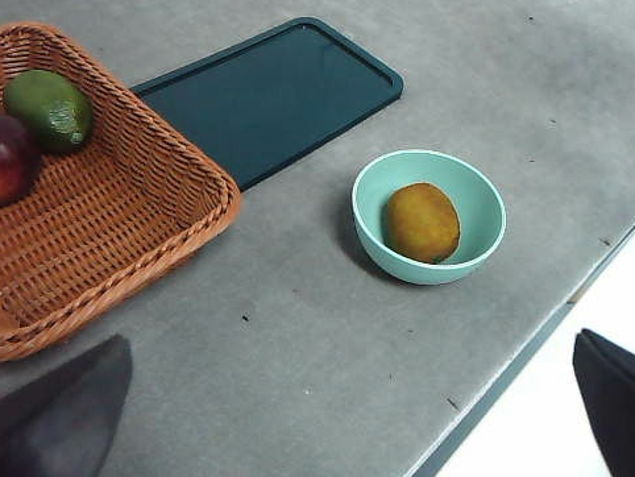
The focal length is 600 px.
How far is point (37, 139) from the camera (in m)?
0.47
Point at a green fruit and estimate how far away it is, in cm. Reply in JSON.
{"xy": [42, 98], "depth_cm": 46.7}
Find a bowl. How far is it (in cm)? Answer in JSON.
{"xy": [474, 198], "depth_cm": 49.9}
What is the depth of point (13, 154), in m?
0.43
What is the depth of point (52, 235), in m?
0.45
